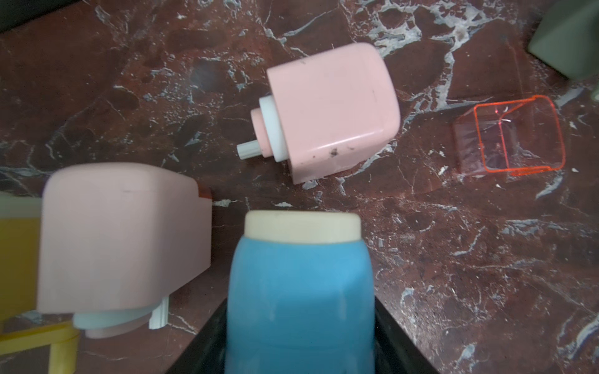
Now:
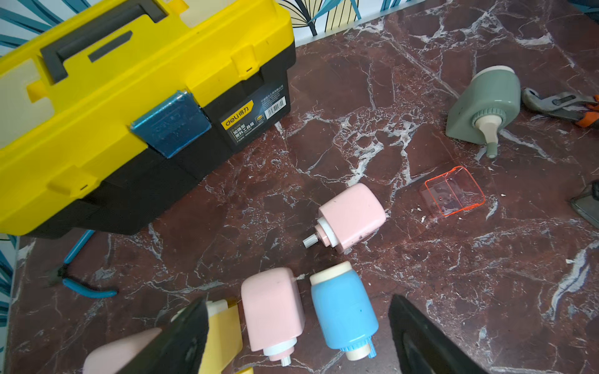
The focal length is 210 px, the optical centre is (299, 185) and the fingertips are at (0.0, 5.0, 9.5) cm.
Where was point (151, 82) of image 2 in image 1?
out of view
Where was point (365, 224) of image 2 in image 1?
[351, 132]
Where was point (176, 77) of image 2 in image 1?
out of view
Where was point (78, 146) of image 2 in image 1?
out of view
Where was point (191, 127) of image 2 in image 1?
out of view
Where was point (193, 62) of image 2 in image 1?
out of view
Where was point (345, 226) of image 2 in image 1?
[310, 123]
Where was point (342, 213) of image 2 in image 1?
[312, 94]
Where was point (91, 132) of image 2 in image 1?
out of view
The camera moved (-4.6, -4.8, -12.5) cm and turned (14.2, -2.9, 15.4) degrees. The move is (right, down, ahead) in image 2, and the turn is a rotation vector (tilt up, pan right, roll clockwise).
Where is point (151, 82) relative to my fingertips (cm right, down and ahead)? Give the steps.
Match in image 1: out of view, so can't triangulate
Depth by eye ≈ 20.0 cm
Right of the camera ≈ -14.1 cm
Down from the camera ≈ -9.2 cm
From the fingertips = (right, down, depth) − fingertips = (-14.1, -9.2, 20.0) − (0.0, 5.0, 9.5) = (-14.1, -14.2, 10.5) cm
Is that point where the fingertips would close? no
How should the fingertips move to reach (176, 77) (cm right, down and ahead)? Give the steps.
Match in image 1: out of view, so can't triangulate
Depth by eye ≈ 21.1 cm
Right of the camera ≈ -12.4 cm
Down from the camera ≈ -10.2 cm
From the fingertips = (right, down, depth) − fingertips = (-12.4, -10.2, 21.1) − (0.0, 5.0, 9.5) = (-12.4, -15.2, 11.6) cm
Is that point where the fingertips would close? no
